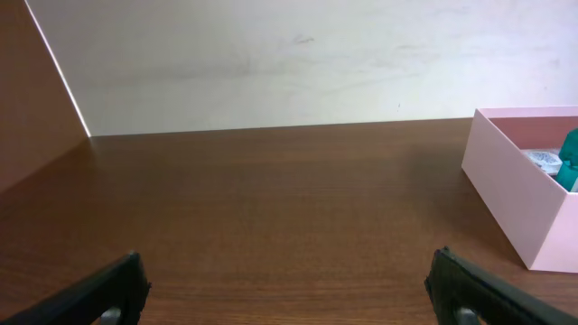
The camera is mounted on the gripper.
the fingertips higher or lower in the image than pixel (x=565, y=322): higher
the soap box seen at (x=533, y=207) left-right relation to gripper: right
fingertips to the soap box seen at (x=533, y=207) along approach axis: 15 centimeters
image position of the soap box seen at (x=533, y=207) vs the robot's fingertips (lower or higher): higher
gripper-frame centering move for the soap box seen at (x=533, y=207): right 22 centimeters and down 8 centimeters
